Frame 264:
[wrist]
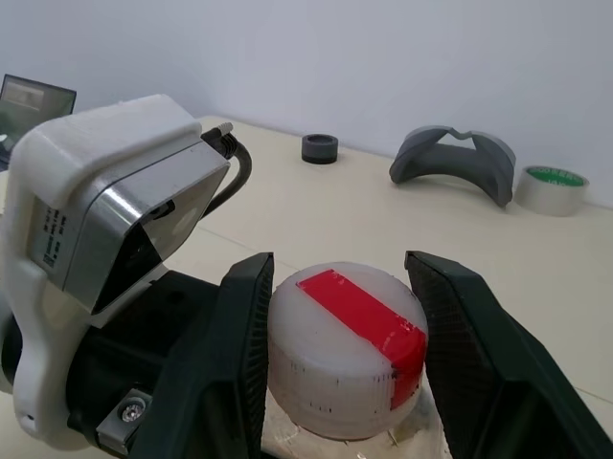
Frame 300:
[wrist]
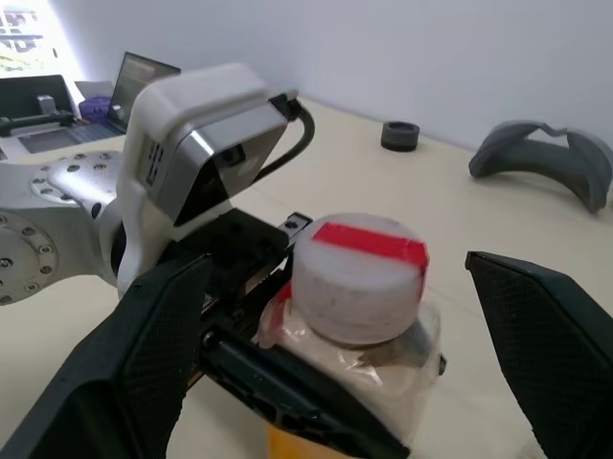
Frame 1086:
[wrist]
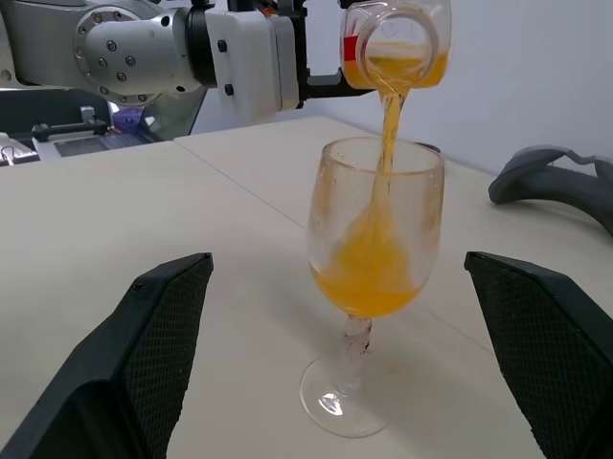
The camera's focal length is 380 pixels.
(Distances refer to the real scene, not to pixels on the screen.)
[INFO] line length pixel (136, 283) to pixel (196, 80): 19.1 cm
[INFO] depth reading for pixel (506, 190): 51.9 cm
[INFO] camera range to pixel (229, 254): 39.5 cm
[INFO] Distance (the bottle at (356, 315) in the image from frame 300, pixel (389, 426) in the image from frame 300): 3.7 cm
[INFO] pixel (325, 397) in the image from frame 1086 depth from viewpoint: 25.6 cm
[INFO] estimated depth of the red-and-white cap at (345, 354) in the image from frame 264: 7.6 cm
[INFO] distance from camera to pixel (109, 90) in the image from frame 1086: 23.8 cm
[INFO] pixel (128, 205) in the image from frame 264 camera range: 8.3 cm
